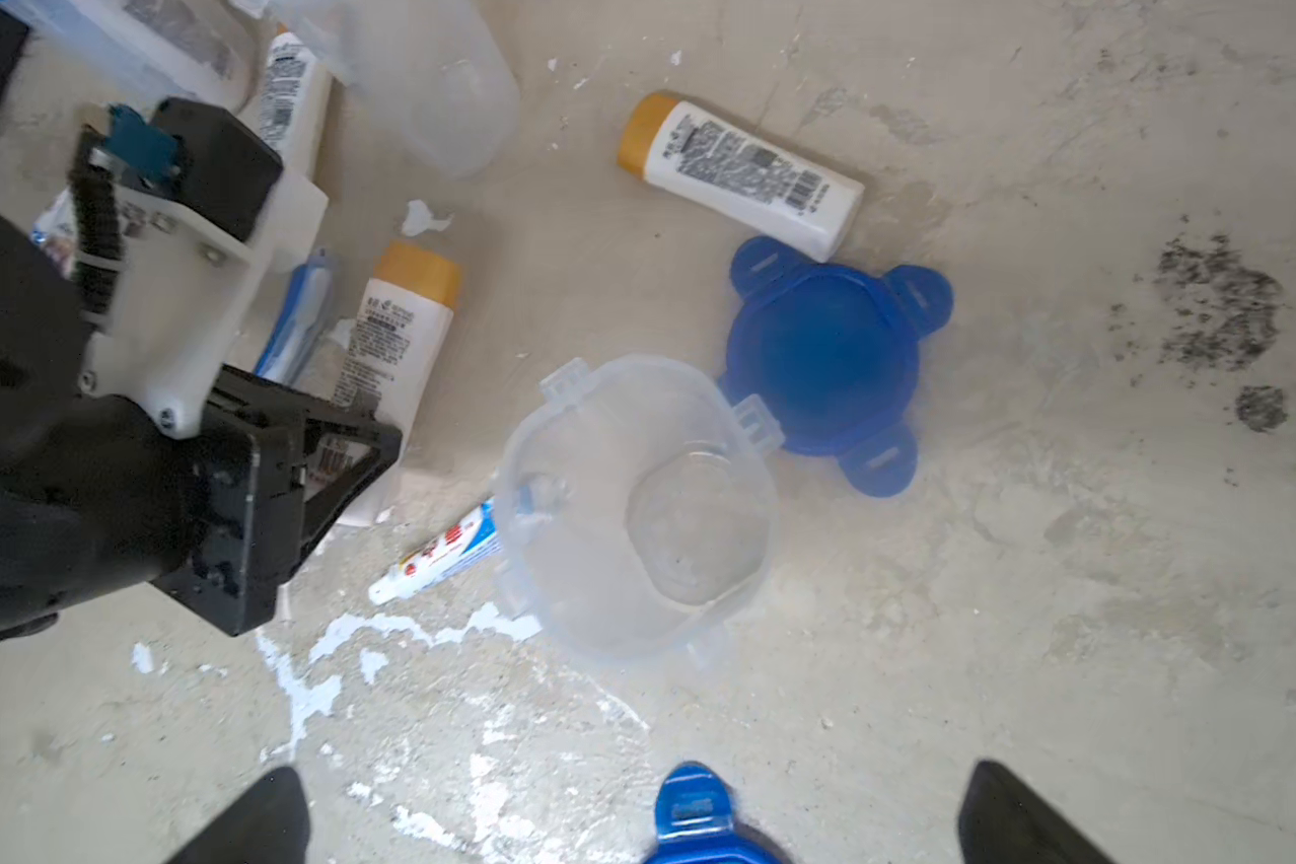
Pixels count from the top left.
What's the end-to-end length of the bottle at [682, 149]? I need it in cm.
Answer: I'd guess 11.8 cm.
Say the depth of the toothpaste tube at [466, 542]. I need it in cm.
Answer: Around 33.0 cm.
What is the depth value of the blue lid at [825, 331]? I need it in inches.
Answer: Estimated at 12.6 in.
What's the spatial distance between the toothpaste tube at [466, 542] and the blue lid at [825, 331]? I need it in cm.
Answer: Approximately 19.4 cm.
